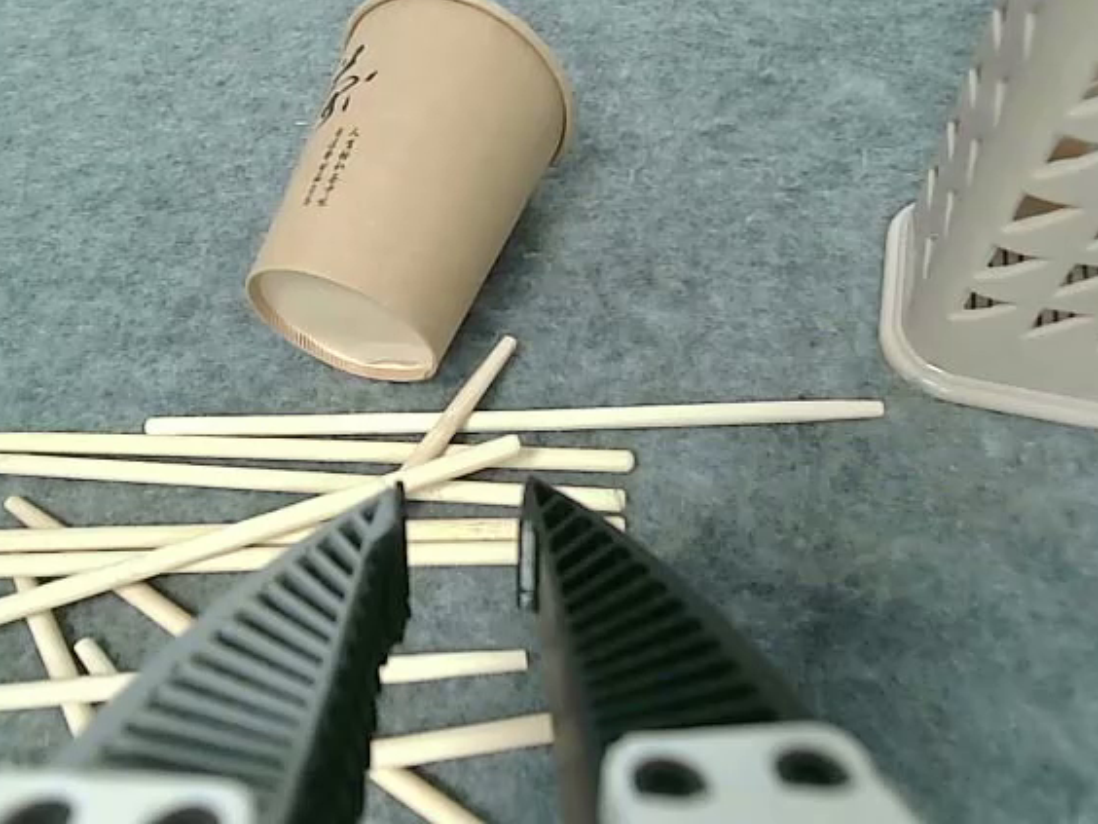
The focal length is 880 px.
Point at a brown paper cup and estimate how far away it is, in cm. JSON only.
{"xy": [409, 182], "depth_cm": 20.6}
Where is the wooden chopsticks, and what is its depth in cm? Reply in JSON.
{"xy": [466, 419], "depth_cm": 22.0}
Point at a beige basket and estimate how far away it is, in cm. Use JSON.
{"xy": [1026, 260], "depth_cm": 17.5}
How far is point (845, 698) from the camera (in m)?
0.181
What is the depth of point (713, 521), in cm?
20.4
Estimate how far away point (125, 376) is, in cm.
24.8
